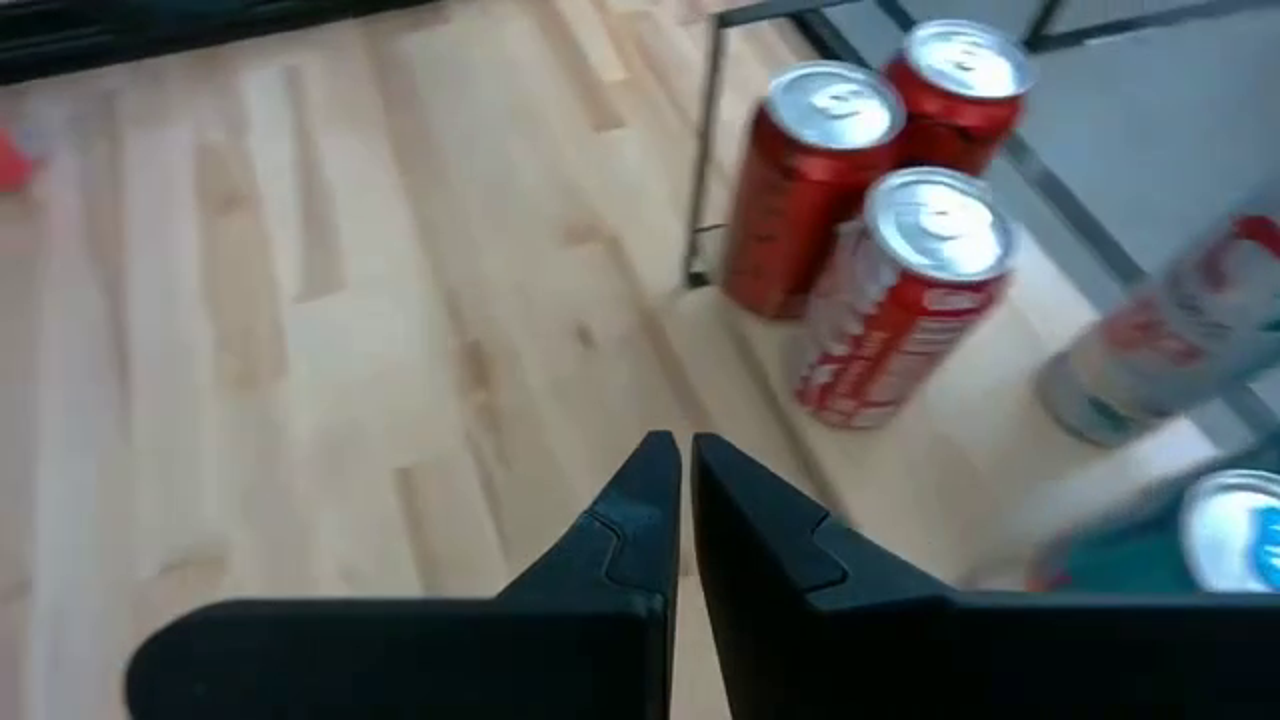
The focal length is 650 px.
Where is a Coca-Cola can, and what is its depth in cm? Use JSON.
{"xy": [913, 281], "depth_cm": 22.8}
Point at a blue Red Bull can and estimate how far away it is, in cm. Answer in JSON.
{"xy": [1185, 343], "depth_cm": 25.8}
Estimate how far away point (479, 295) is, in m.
0.414
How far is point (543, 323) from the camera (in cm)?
40.6
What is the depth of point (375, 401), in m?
0.375
